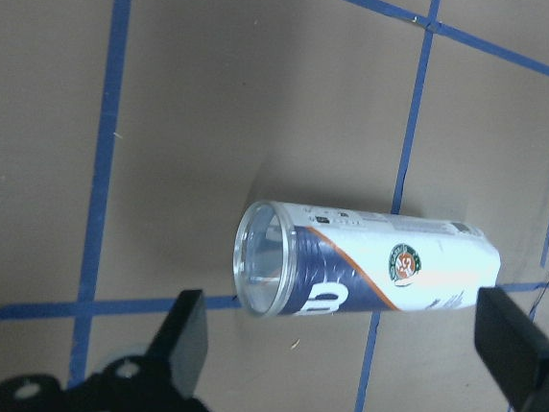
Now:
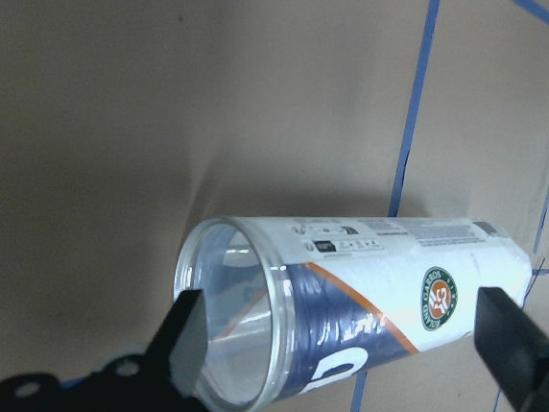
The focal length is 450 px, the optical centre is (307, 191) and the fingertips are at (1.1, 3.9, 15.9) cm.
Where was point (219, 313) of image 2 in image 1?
[261, 266]
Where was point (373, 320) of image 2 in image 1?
[351, 269]
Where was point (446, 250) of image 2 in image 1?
[416, 234]
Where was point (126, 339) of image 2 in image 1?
[204, 277]
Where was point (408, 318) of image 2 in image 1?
[379, 274]
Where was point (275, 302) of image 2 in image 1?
[286, 249]
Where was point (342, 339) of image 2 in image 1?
[328, 277]
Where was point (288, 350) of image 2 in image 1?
[291, 276]
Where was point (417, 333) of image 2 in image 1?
[387, 287]
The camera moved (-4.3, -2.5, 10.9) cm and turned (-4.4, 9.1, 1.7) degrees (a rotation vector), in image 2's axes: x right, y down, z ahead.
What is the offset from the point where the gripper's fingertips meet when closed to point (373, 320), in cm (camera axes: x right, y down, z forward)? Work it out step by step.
Match in image 1: (351, 269)
Lens distortion: small
Without the rotation = (351, 269) rotated by (4.4, -9.1, -1.7) degrees = (281, 233)
Shift in x = 281 - 373 = -92 px
Pixels from centre = 281 - 307 = -26 px
Depth = (focal length * move right - pixels from centre * move ahead) / shift = (450 * (-4.3) - (-26) * 10.9) / (-92) = (-1935 - (-283.4)) / (-92) = -1651.6 / (-92) = 18.0 cm
Right of the camera = (x - centre x) * depth / focal length = (373 - 307) * 18.0 / 450 = 2.6 cm
Down from the camera = (y - centre y) * depth / focal length = (320 - 191) * 18.0 / 450 = 5.2 cm
Offset = (right, down, depth) - fingertips = (2.6, 5.2, 18.0) - (1.1, 3.9, 15.9) = (1.5, 1.3, 2.1) cm
Between the fingers? no
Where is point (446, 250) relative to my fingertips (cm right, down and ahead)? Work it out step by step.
Match in image 1: (416, 234)
Lens distortion: small
Without the rotation = (416, 234) rotated by (4.4, -9.1, -1.7) degrees = (343, 196)
Shift in x = 343 - 446 = -103 px
Pixels from centre = 343 - 307 = 36 px
Depth = (focal length * move right - pixels from centre * move ahead) / shift = (450 * (-4.3) - 36 * 10.9) / (-103) = (-1935 - 392.4) / (-103) = -2327.4 / (-103) = 22.6 cm
Right of the camera = (x - centre x) * depth / focal length = (446 - 307) * 22.6 / 450 = 7.0 cm
Down from the camera = (y - centre y) * depth / focal length = (250 - 191) * 22.6 / 450 = 3.0 cm
Offset = (right, down, depth) - fingertips = (7.0, 3.0, 22.6) - (1.1, 3.9, 15.9) = (5.9, -0.9, 6.7) cm
Between the fingers? no
